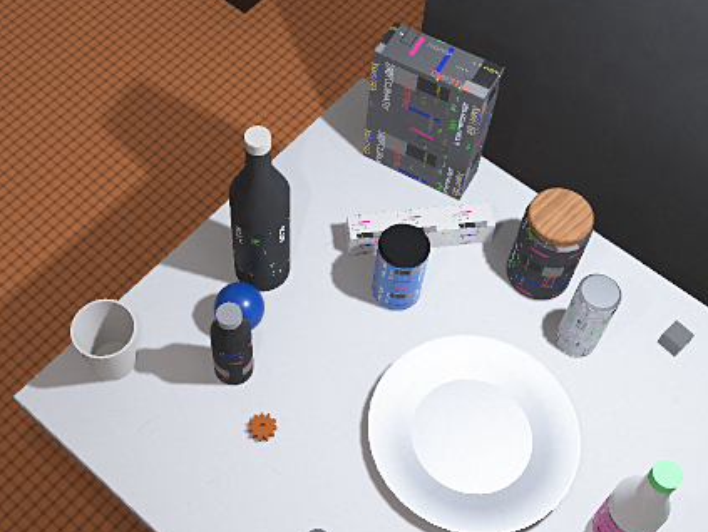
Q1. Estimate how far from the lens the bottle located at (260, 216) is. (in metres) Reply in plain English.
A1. Depth: 1.30 meters.

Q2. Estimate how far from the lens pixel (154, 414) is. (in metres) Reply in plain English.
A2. Depth: 1.37 meters.

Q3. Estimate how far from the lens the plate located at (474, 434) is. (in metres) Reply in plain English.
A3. Depth: 1.37 meters.

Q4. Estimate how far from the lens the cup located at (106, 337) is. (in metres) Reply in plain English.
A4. Depth: 1.39 meters.

